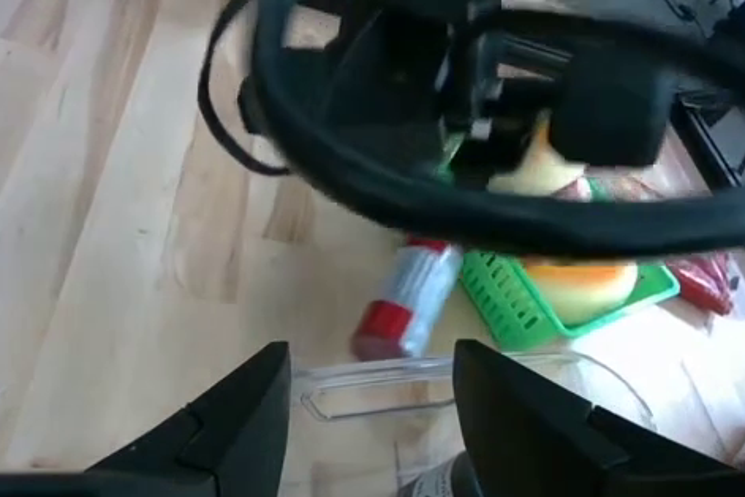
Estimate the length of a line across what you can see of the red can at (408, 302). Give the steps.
Actual size ~ 3.0 cm
Edge pixels: (382, 290), (438, 317)
Apparent size = sqrt((438 - 382)**2 + (317 - 290)**2) = 62 px
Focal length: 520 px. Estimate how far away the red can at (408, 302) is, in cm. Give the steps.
Depth = focal length * actual size / apparent size = 520 * 3.0 / 62 = 25.2 cm
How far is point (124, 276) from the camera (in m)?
0.273
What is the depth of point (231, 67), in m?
0.395
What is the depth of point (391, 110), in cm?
16.6
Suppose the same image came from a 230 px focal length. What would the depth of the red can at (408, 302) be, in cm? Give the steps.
Depth = focal length * actual size / apparent size = 230 * 3.0 / 62 = 11.1 cm
